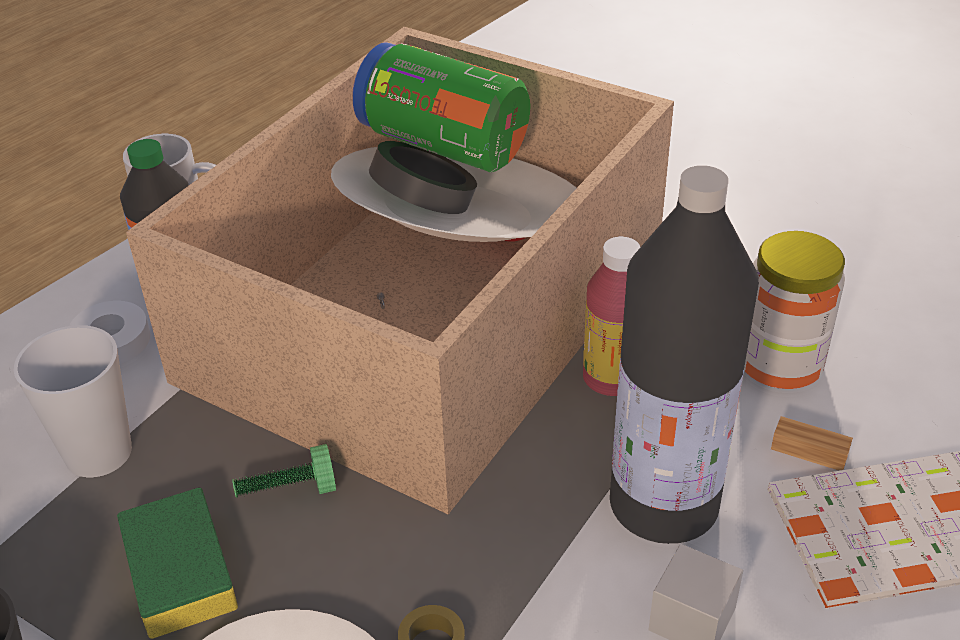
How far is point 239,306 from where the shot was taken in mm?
925

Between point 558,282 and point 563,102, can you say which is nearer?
point 558,282

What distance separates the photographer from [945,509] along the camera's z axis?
0.924 metres

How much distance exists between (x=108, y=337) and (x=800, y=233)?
58.1 cm

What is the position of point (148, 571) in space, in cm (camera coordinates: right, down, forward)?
(-24.4, 18.5, 86.6)

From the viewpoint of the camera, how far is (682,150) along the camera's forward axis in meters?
1.331

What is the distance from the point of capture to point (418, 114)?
1.068 m

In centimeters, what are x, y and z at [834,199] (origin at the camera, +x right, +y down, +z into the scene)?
(37.7, -12.8, 125.4)

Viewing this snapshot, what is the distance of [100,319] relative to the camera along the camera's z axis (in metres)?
1.109

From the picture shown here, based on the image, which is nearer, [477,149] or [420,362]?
[420,362]

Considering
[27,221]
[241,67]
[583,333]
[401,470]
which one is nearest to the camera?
[401,470]

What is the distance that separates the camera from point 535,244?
926mm

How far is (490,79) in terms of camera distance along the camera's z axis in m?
1.054

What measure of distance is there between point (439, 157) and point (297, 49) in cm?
218.2

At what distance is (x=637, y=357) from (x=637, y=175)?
300 millimetres

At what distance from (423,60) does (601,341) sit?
0.309m

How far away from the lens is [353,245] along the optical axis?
1.204 metres
